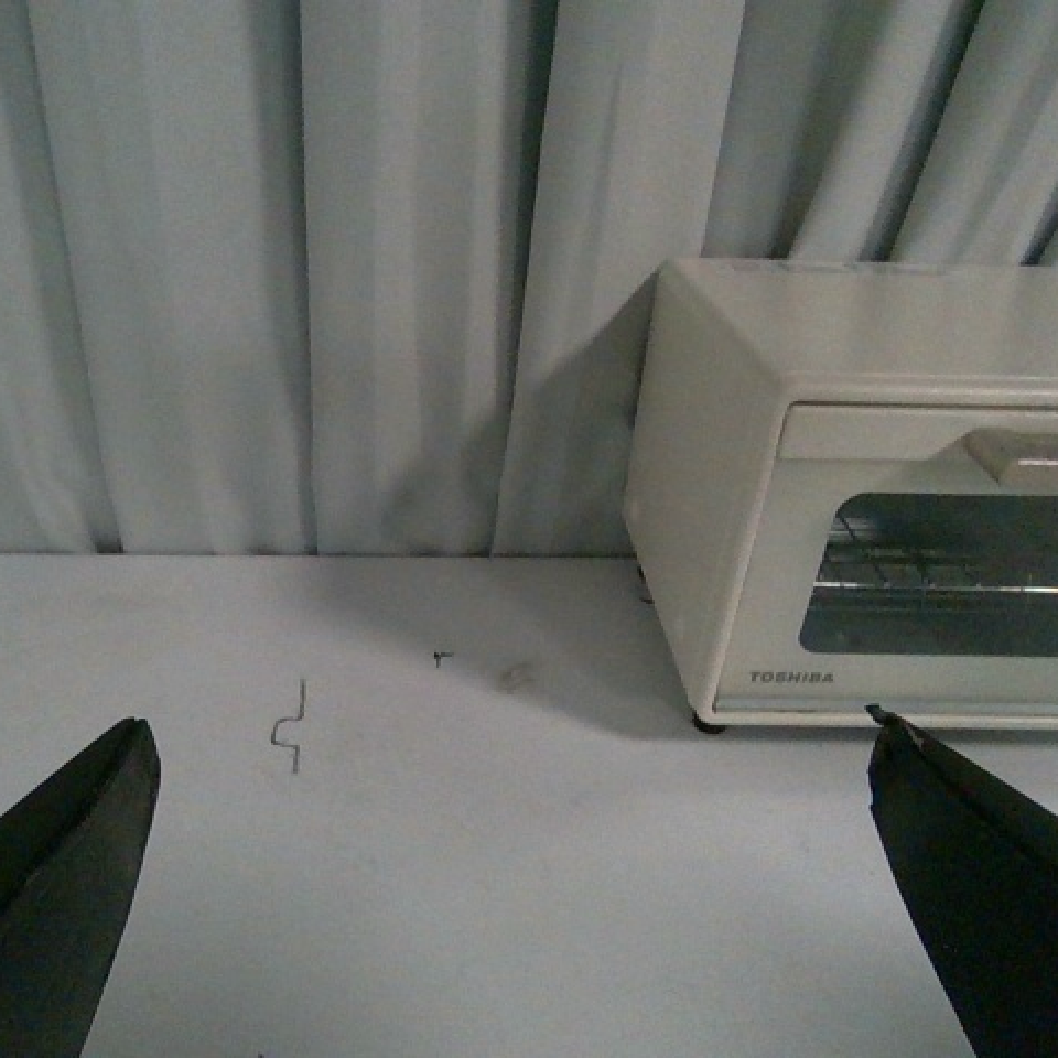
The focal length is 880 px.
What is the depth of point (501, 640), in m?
0.531
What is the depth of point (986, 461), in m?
0.339
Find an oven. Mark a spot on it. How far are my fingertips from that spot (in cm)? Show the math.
Where the fingertips would meet: pixel (493, 727), depth ~ 10.2 cm
Oven: pixel (880, 486), depth ~ 36.1 cm
Ahead = object depth - fingertip depth = 36.1 - 10.2 = 25.9 cm
Right of the fingertips ~ 18.3 cm
Down from the fingertips ~ -4.4 cm
Straight-line distance = sqrt(ahead**2 + right**2 + down**2) = sqrt(25.9**2 + 18.3**2 + (-4.4)**2) = 32.0 cm
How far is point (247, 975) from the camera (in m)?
0.347
